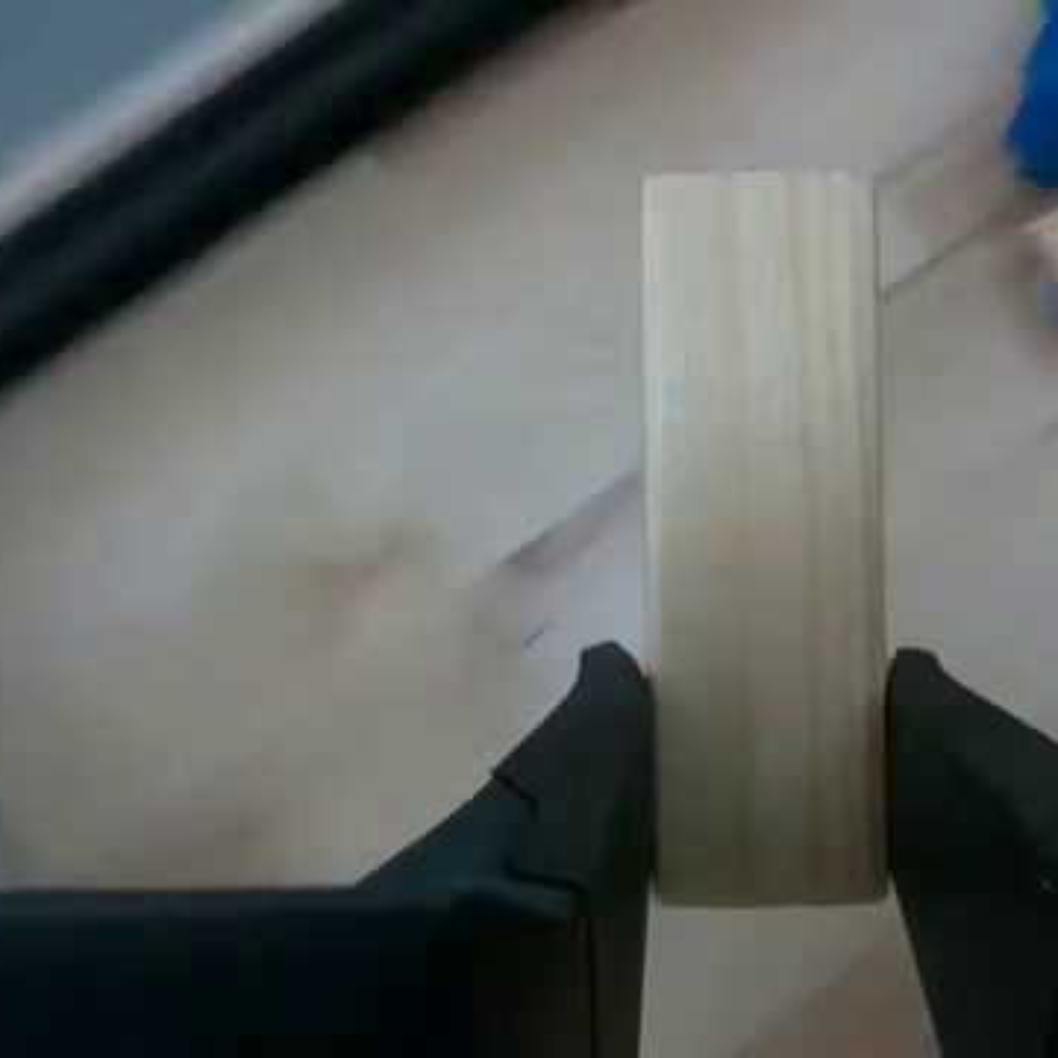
Q: what depth is the pale tan bar at
In meters, please. Tell me briefly.
A: The distance between the lens and the pale tan bar is 0.097m.
Q: Width across the pale tan bar, please. In meters, please. Tell me briefly.
A: The pale tan bar has a width of 0.024m.
Q: Sanity check: how long is the pale tan bar really? In meters, please. Tell me briefly.
A: At its longest, the pale tan bar measures roughly 0.074m.
